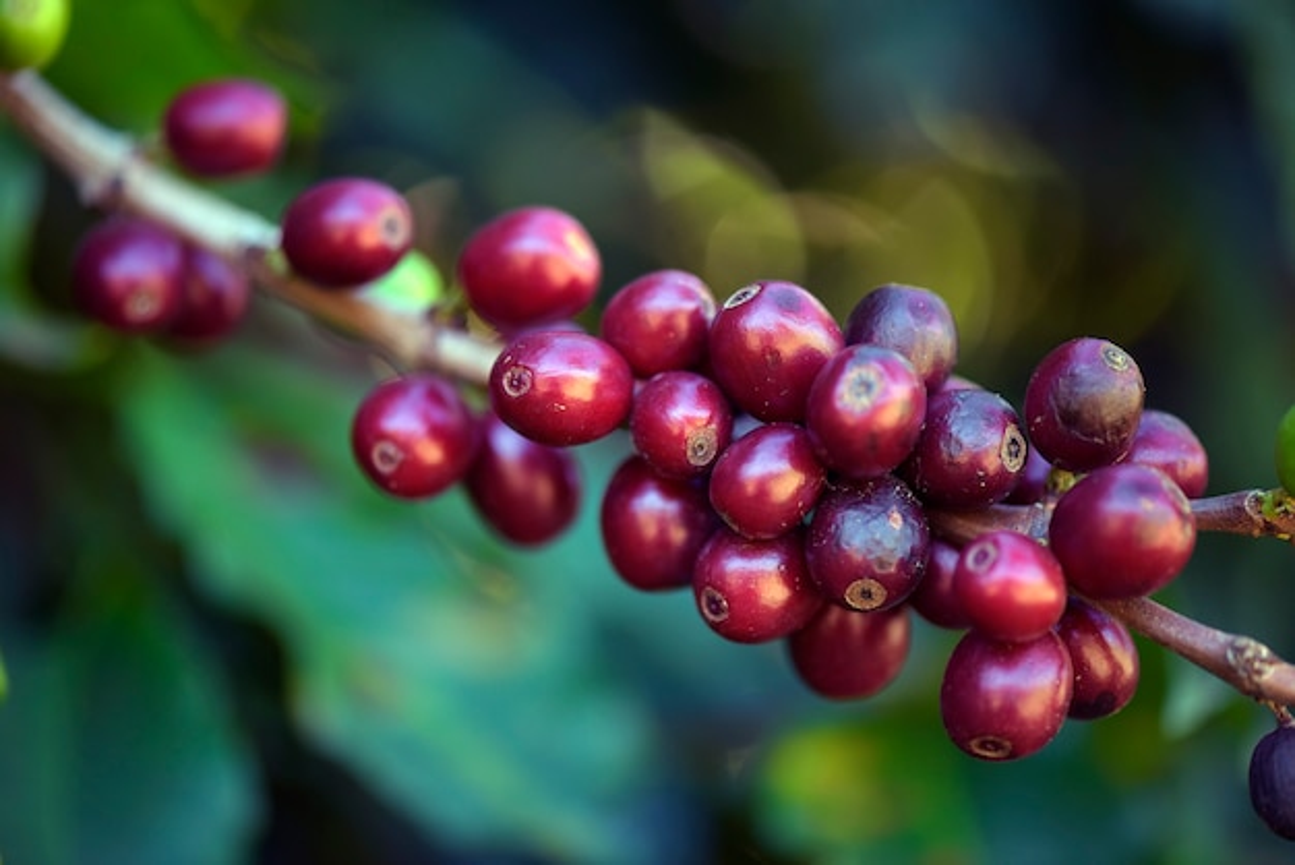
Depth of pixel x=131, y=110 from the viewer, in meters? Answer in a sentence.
It's about 0.314 m away.
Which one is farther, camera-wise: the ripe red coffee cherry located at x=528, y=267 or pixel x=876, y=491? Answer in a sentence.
The ripe red coffee cherry located at x=528, y=267 sits farther back.
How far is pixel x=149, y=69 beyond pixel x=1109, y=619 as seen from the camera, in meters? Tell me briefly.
Approximately 0.120 m.
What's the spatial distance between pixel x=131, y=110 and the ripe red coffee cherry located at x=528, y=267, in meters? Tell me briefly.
Best guess: 0.111 m.
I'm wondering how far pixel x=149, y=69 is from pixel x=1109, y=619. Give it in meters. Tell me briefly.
Around 0.178 m, point to point.
